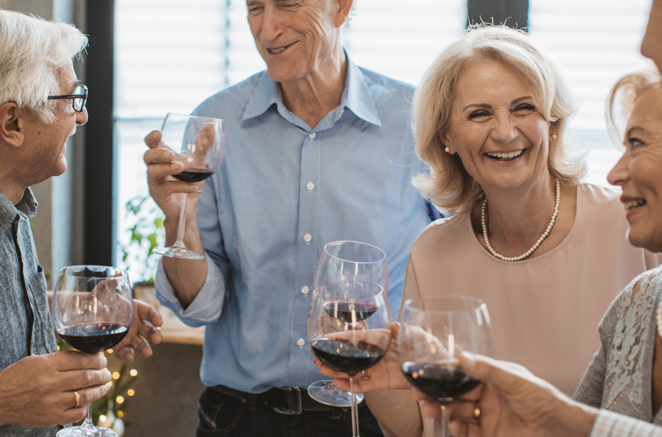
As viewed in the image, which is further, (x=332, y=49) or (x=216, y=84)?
(x=216, y=84)

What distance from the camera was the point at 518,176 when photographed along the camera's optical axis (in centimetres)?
160

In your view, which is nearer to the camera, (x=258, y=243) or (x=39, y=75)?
(x=39, y=75)

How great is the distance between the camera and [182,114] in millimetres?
1658

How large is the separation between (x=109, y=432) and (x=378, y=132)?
109 centimetres

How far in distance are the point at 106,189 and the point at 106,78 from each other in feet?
1.68

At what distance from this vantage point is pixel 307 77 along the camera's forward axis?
6.34ft

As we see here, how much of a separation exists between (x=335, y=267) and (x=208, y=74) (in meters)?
2.12

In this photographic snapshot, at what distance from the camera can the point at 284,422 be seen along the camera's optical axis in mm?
1790

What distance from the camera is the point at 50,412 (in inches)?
44.8

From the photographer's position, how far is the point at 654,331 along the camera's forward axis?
1.15 meters

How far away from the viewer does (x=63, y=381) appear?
3.76 ft

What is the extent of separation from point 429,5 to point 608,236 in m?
1.77

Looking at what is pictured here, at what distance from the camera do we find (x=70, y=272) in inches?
46.8

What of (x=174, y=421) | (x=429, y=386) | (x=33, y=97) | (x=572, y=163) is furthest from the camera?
(x=174, y=421)

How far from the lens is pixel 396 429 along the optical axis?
1.57 meters

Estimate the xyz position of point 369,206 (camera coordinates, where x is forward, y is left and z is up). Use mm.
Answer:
(1886, -103, 33)

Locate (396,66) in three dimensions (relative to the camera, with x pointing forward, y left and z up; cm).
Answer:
(312, -29, 67)

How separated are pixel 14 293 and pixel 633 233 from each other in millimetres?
1183

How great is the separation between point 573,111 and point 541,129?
6.5 inches

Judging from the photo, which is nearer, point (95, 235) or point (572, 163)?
point (572, 163)

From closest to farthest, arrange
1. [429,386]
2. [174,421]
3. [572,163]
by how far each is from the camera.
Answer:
[429,386]
[572,163]
[174,421]

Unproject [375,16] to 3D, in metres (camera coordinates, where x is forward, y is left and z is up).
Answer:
(3.11, -0.19, 0.89)
